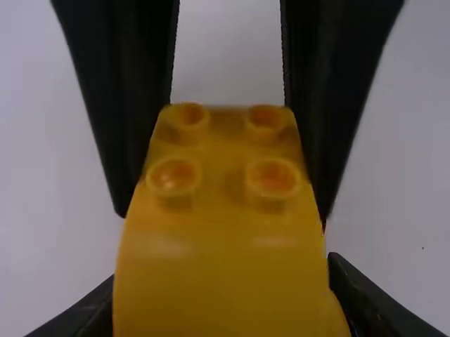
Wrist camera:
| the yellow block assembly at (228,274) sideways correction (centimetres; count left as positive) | 0.1 |
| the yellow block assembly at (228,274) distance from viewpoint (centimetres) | 5.1 |
